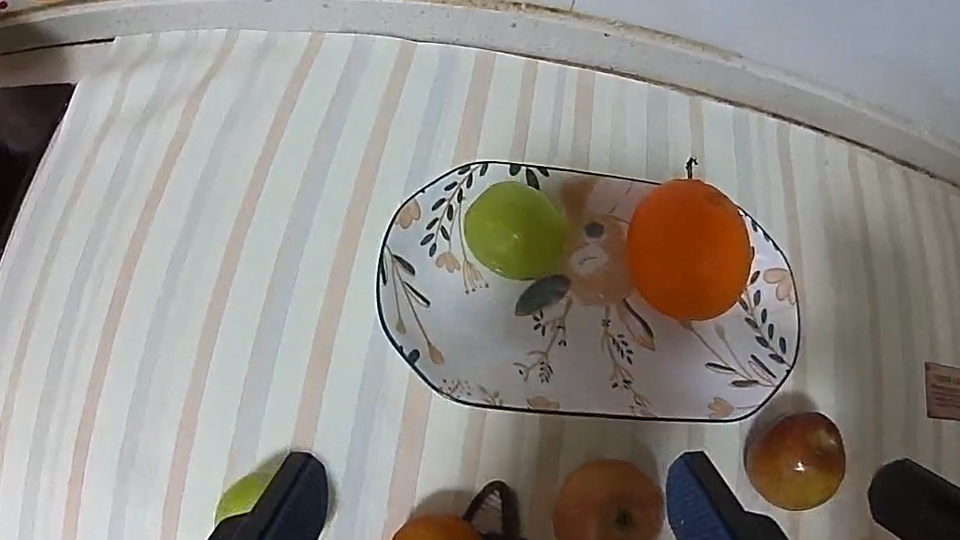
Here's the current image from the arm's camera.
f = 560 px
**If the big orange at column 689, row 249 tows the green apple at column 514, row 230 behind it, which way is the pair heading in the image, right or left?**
right

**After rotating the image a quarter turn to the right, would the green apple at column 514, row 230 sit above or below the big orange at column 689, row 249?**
above

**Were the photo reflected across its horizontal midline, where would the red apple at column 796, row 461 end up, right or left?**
right

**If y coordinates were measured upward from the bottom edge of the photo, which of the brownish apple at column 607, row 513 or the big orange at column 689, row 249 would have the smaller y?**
the brownish apple

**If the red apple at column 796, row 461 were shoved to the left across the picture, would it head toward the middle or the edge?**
the middle

